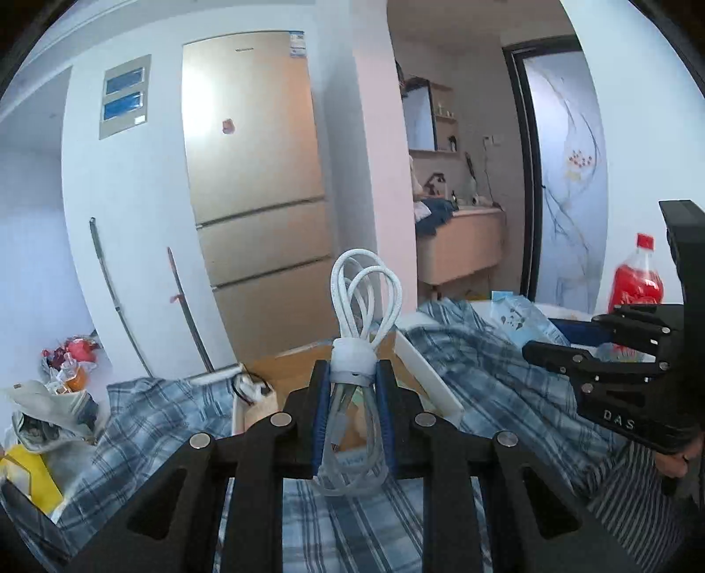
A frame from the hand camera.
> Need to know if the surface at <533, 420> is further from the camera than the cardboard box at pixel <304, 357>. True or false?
False
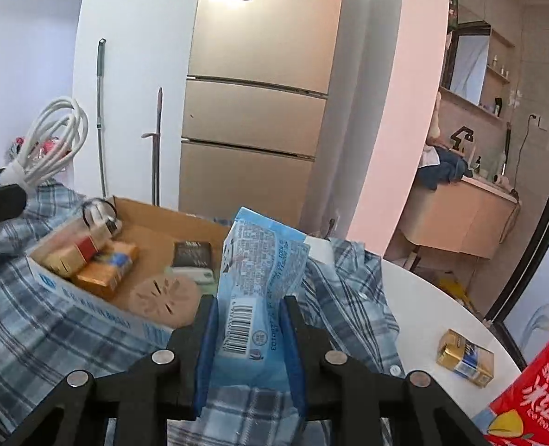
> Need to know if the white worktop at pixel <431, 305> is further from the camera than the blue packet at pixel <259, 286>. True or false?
True
